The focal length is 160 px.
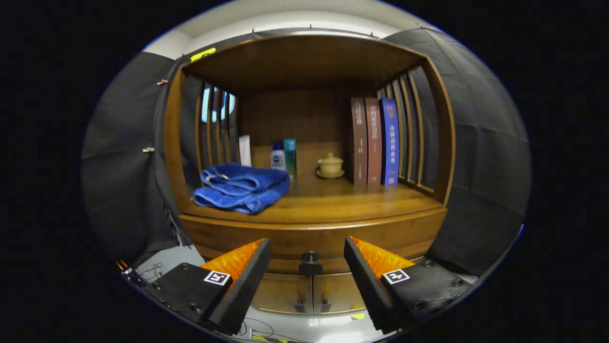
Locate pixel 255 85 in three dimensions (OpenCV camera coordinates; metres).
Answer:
(-0.172, -0.351, 0.405)

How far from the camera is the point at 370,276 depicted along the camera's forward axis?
0.243 feet

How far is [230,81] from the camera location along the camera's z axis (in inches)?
13.01

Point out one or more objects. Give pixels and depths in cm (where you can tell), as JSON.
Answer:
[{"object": "lidded tan cup", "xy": [331, 166], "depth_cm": 45.9}, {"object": "dark round knob", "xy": [310, 261]}, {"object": "folded blue towel", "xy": [240, 187], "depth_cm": 28.9}, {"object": "white tube", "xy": [245, 150], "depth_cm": 48.0}, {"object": "wooden countertop", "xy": [342, 199], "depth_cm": 31.3}]

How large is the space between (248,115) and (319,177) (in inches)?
15.11

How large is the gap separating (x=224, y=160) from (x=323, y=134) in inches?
13.75

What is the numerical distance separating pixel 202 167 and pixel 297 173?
0.334 m

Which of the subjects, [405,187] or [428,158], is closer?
[405,187]

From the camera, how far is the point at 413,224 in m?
0.213

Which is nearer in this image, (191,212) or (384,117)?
(191,212)

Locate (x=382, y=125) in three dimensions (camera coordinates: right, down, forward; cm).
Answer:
(19.7, -15.8, 35.6)

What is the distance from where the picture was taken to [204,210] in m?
0.259

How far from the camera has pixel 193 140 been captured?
2.670 feet

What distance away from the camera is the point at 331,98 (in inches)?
19.63

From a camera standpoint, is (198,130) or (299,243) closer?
(299,243)

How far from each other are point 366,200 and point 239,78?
49.6 centimetres

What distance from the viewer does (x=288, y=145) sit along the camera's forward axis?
46.2 centimetres

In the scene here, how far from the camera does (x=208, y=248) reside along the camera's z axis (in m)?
0.248
